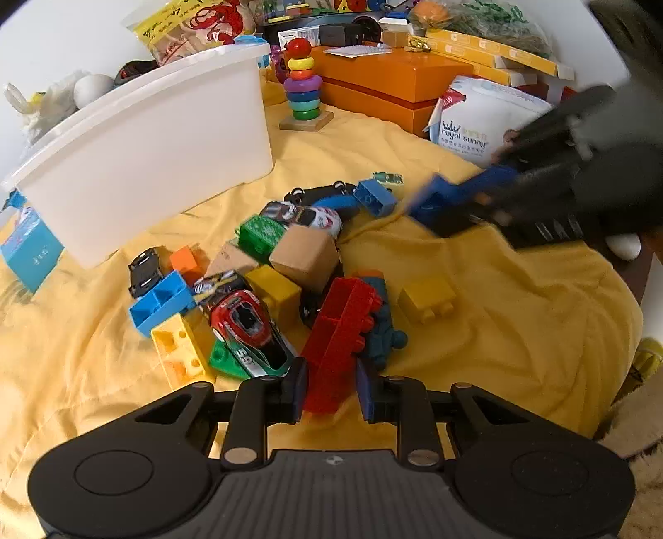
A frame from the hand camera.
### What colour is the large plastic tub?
The large plastic tub is white.

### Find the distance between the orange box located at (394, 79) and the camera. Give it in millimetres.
307 mm

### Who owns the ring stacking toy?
I can't tell from the photo who owns the ring stacking toy.

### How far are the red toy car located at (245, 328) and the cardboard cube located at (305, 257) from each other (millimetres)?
53 mm

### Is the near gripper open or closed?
Partly open

